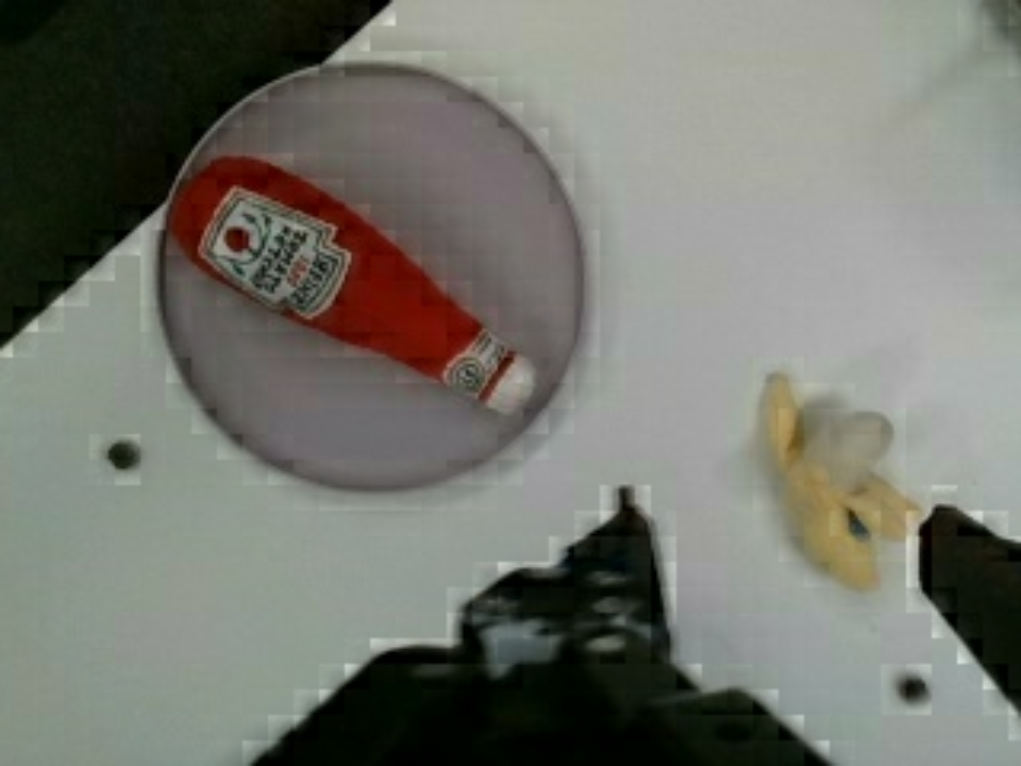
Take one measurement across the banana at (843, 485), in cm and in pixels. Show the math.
Physical size ≈ 11.5 cm
Opposite edges: (814, 401), (877, 582)
Size in pixels = √((877 - 814)² + (582 - 401)²) = 192 px
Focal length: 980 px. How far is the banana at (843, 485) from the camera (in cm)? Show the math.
Distance from the camera = focal length × physical size / size in pixels = 980 × 11.5 / 192 = 58.7 cm
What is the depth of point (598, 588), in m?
0.13
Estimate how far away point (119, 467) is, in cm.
56.7
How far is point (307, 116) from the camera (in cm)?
57.3
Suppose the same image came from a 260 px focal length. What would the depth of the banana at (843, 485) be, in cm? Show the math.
Distance from the camera = focal length × physical size / size in pixels = 260 × 11.5 / 192 = 15.6 cm
